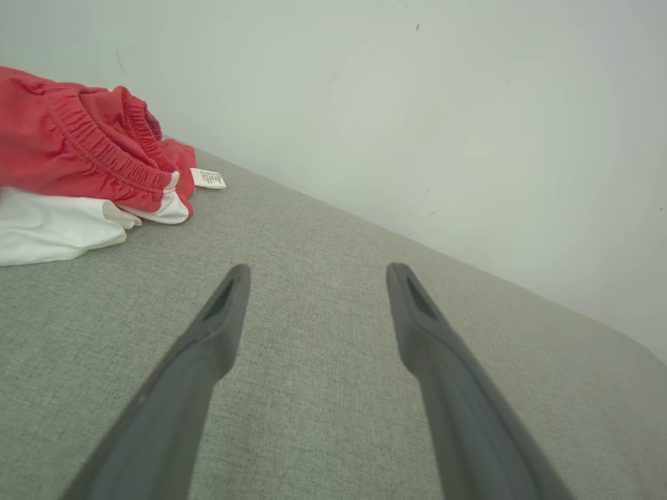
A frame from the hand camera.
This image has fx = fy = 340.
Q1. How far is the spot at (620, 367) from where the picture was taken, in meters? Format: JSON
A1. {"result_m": 0.462}

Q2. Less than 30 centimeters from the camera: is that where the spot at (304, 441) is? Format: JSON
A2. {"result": true}

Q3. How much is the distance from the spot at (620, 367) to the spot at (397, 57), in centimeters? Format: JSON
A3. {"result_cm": 53.9}

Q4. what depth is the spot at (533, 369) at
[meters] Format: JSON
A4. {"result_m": 0.344}

